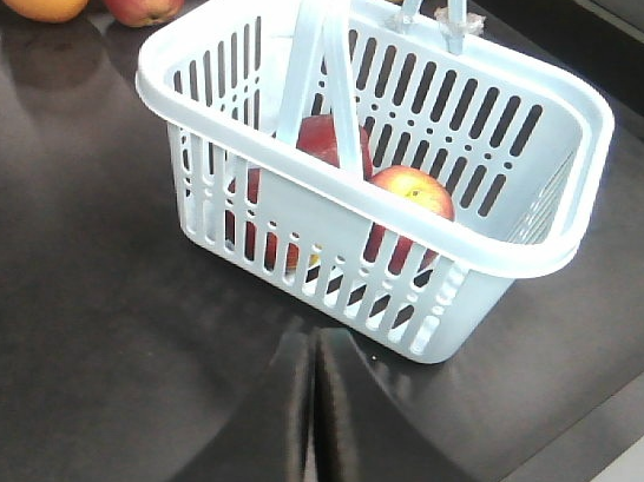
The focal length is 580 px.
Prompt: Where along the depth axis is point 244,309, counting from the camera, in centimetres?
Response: Point 244,309 sits about 41.2 cm away.

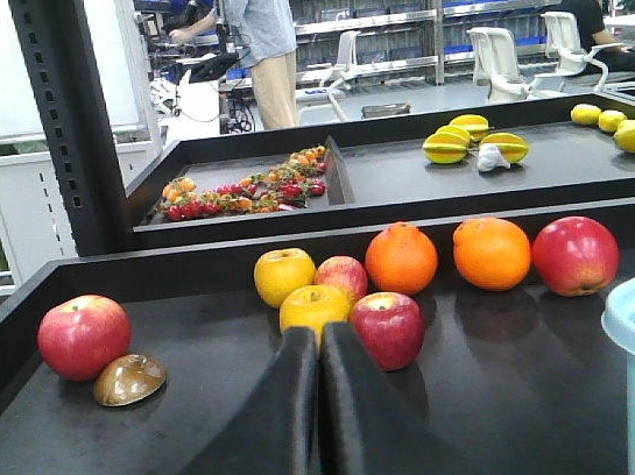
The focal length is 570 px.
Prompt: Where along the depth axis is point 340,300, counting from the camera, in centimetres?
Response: Point 340,300 sits about 64.1 cm away.

